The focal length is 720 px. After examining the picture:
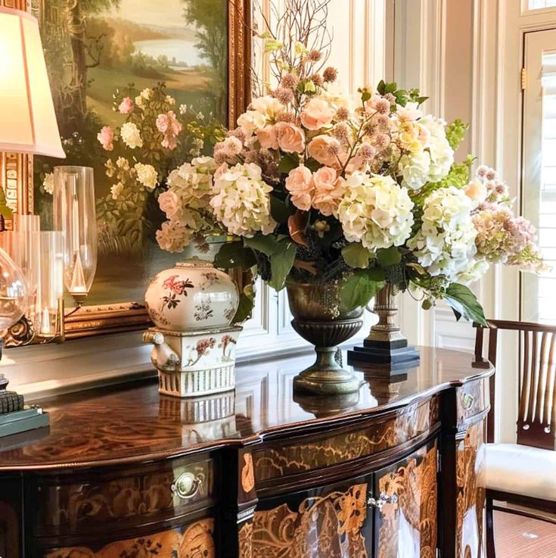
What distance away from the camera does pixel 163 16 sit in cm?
191

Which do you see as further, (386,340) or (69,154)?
(386,340)

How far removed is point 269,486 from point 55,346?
64 cm

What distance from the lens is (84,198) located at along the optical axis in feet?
5.49

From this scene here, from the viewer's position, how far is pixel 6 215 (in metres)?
1.39

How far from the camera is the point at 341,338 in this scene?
179 cm

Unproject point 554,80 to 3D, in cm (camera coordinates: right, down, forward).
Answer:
(136, -98, 353)

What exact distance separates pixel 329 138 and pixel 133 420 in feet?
2.39

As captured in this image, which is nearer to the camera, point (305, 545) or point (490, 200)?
point (305, 545)

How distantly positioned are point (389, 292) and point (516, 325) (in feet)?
3.00

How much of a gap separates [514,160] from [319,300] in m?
2.29

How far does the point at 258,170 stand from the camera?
1.58 meters

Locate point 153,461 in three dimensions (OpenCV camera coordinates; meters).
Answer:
(-0.22, 0.32, 1.25)

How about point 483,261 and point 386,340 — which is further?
point 386,340

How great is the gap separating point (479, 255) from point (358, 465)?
616 millimetres

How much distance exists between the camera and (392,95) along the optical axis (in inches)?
65.8

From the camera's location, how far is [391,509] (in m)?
1.71

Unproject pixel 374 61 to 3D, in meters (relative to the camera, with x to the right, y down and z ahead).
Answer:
(0.37, -0.83, 2.72)

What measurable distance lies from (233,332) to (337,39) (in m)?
1.34

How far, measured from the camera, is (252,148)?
1673mm

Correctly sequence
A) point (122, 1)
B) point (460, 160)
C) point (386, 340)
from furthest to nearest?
point (460, 160) > point (386, 340) > point (122, 1)

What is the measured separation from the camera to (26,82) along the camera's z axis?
1.27 meters

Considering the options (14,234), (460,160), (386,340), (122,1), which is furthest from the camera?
(460,160)
